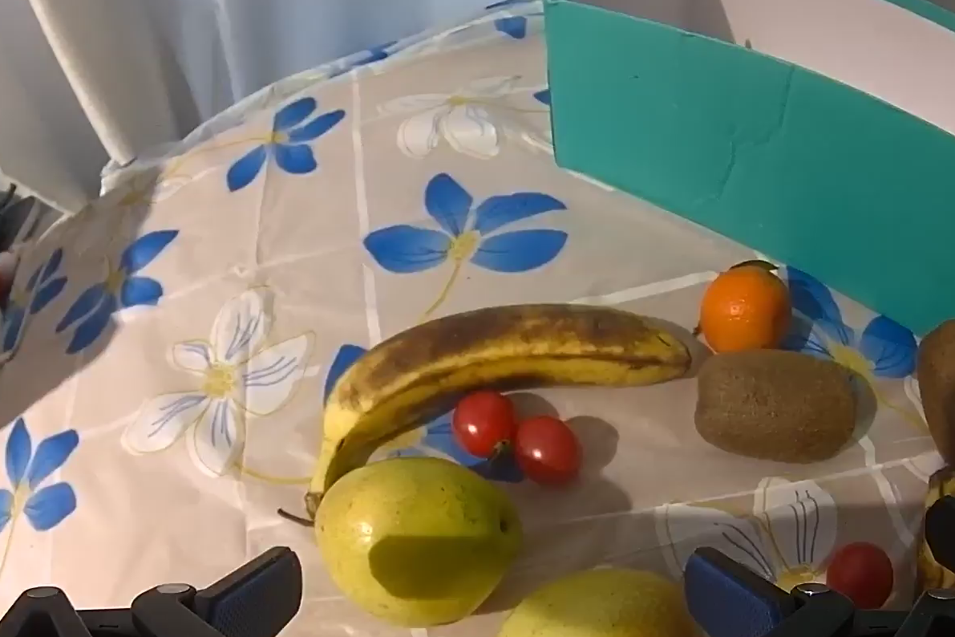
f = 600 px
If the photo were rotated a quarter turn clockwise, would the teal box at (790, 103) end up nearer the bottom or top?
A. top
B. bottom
B. bottom
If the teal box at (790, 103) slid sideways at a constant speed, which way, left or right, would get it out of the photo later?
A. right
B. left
B. left
